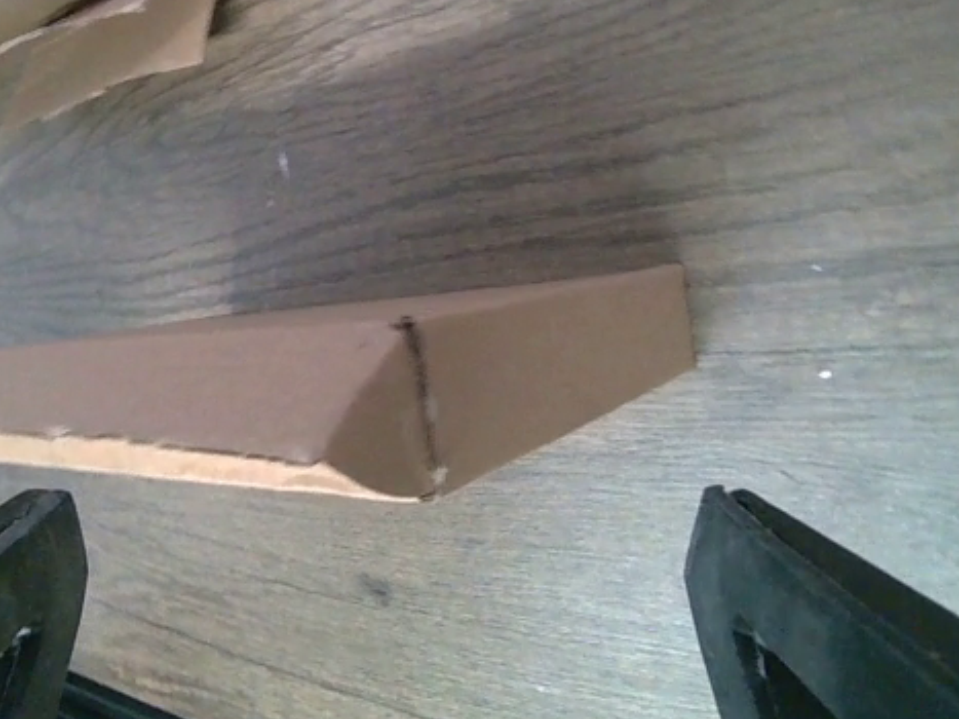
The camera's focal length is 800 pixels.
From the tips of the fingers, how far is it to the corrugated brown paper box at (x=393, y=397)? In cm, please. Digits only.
3.5
